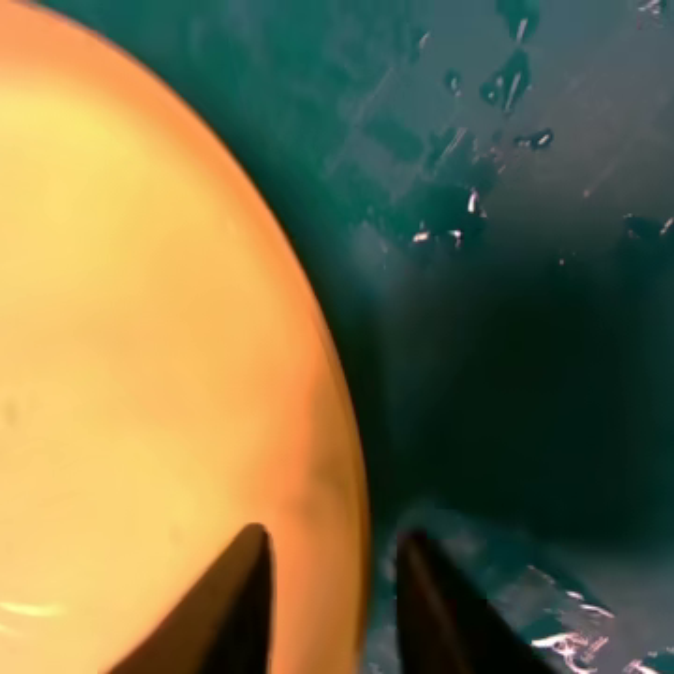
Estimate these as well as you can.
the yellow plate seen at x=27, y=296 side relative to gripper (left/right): Left.
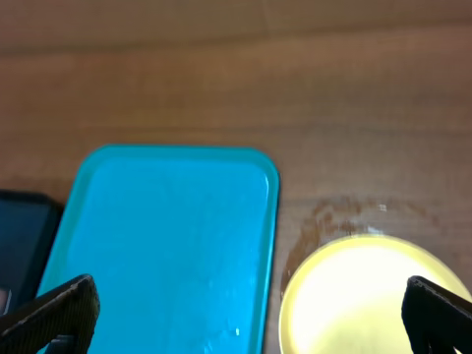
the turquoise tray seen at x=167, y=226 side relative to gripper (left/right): Left.
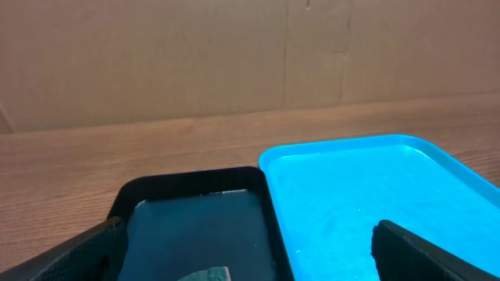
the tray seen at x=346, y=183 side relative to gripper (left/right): Right.
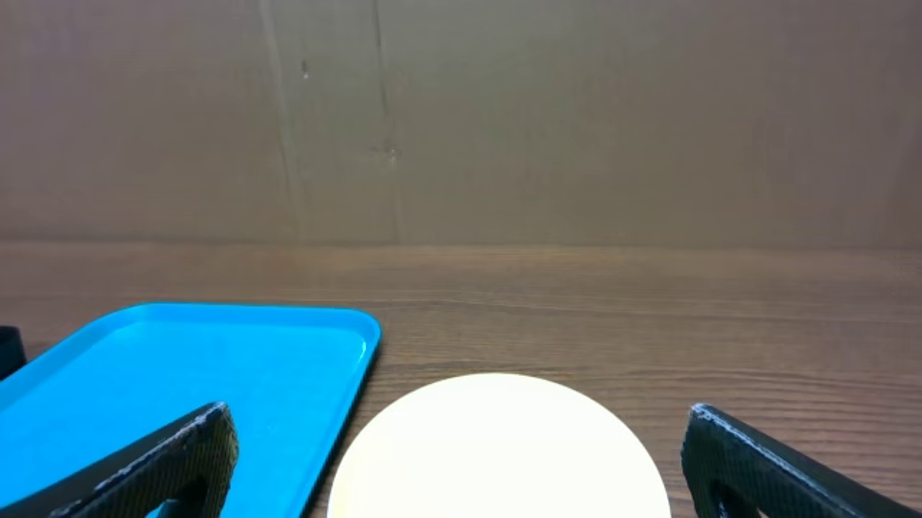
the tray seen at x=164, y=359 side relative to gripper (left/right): Left.
